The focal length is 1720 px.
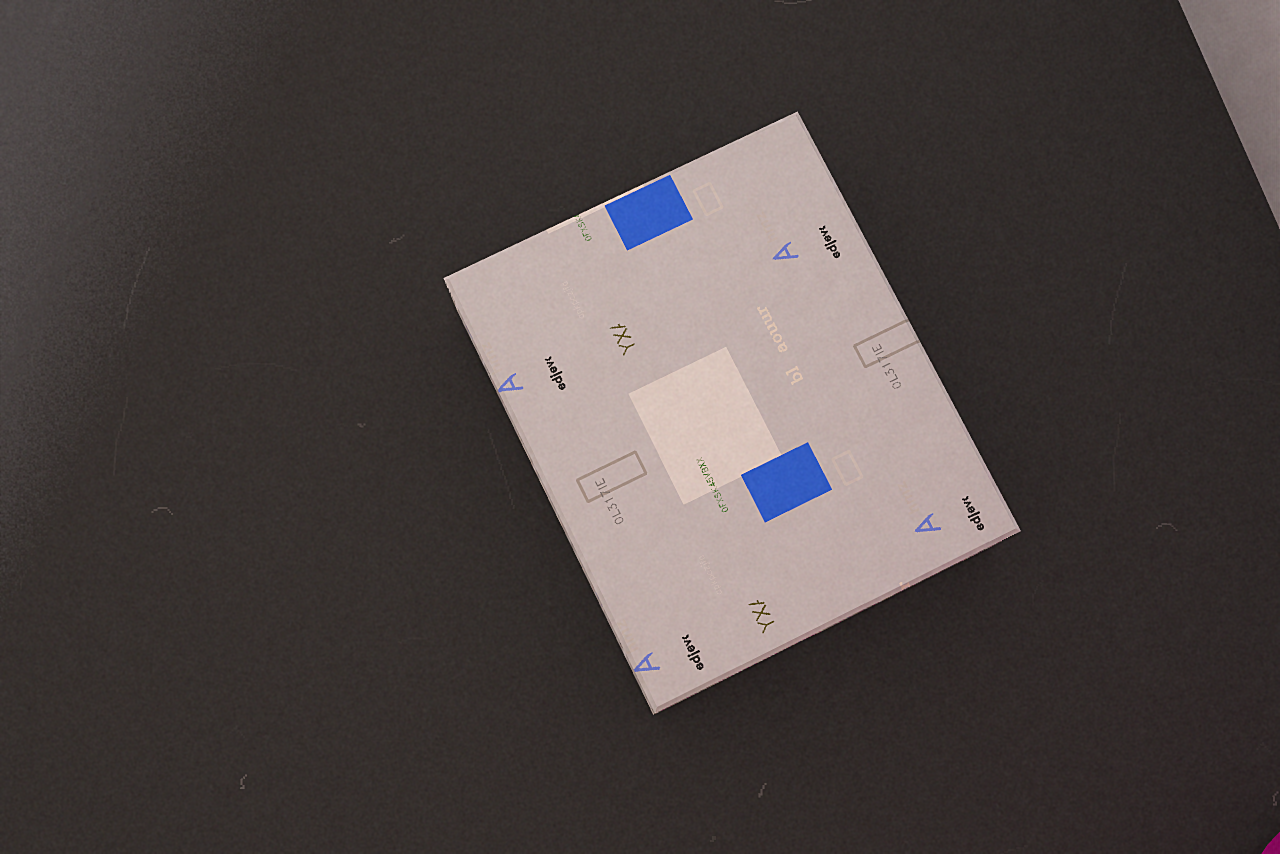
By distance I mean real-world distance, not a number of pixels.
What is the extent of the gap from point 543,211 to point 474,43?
0.124ft

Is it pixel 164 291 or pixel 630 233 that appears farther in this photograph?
pixel 164 291

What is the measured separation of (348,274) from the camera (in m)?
0.336

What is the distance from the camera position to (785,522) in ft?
0.984

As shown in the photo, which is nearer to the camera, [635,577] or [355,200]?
[635,577]

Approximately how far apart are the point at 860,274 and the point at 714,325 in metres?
0.028

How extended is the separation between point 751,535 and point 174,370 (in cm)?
11.8

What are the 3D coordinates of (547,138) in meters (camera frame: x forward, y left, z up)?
(0.341, 0.018, 0.057)

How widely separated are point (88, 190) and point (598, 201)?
0.331 feet

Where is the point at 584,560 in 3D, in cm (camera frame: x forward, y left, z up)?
(29.9, 1.0, -2.3)

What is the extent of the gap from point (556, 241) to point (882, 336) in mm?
61

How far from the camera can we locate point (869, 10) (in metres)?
0.346

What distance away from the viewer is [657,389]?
304 millimetres

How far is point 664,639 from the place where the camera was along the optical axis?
0.296 metres

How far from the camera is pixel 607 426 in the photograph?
0.994 ft

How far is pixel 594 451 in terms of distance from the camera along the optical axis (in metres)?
0.302

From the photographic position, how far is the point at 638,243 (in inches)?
12.15

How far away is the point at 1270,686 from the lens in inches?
12.71

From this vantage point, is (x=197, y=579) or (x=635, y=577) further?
(x=197, y=579)

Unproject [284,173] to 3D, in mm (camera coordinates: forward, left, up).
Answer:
(340, 70, 50)
